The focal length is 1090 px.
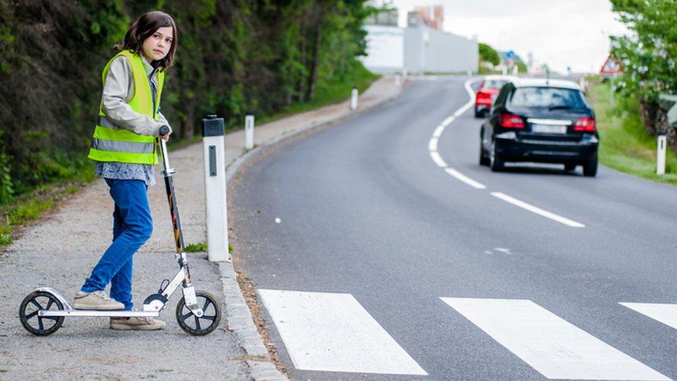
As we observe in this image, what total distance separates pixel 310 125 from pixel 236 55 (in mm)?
4259

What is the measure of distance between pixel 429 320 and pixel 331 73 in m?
51.1

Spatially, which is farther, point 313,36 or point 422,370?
point 313,36

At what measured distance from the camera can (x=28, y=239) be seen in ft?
31.8

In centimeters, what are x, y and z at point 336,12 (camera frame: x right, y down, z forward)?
(-10, -726, 4447)

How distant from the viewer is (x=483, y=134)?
22016 mm

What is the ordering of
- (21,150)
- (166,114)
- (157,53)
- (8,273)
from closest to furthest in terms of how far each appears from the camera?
(157,53)
(8,273)
(21,150)
(166,114)

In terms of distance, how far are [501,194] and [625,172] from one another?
668 centimetres

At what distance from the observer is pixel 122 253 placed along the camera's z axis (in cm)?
615

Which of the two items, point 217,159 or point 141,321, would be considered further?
point 217,159

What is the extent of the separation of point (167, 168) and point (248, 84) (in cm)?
2878

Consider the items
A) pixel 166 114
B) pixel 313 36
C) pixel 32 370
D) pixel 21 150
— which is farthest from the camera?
pixel 313 36

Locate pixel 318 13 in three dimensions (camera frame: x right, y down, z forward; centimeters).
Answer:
(-78, -702, 4338)

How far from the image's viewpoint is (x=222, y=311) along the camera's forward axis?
22.6 feet

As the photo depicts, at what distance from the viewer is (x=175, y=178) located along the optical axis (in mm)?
16438

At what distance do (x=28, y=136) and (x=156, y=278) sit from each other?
9.87m

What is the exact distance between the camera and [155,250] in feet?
30.6

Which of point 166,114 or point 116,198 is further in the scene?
point 166,114

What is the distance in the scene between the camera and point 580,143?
19453 mm

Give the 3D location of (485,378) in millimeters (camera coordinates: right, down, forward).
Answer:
(752, 964, 5602)

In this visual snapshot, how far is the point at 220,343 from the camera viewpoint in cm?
600

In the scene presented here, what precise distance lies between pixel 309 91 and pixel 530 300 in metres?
41.3

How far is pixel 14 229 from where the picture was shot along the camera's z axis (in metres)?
10.6
